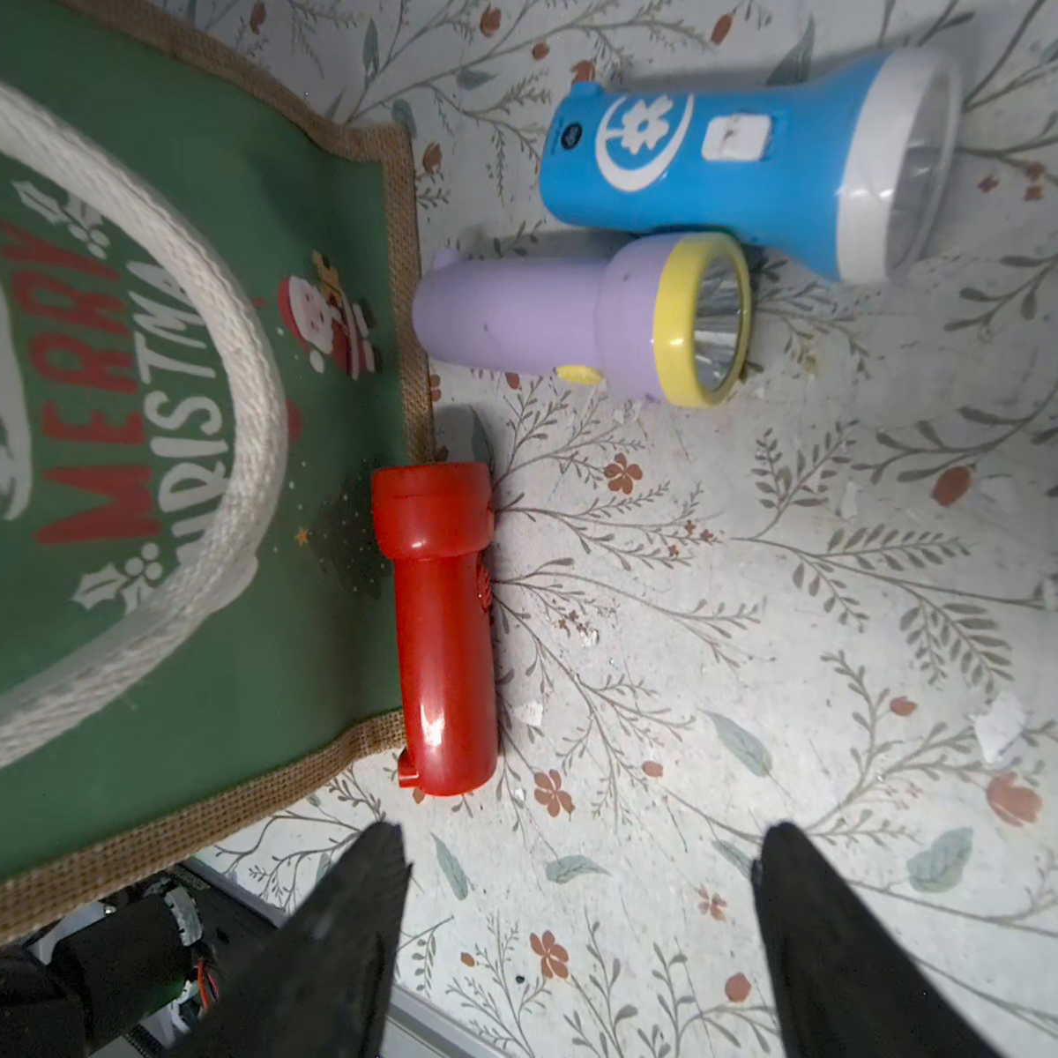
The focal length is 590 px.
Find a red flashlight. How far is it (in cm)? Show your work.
Location: (434, 519)
Opposite edges: (429, 464), (459, 795)
Apparent span = √((459 − 429)² + (795 − 464)²) = 332 px
True span ≈ 11.7 cm
Depth = focal length × true span ÷ apparent span = 590 × 11.7 ÷ 332 = 20.8 cm
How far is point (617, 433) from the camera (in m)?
0.218
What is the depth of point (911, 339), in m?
0.169
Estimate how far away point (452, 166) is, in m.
0.253
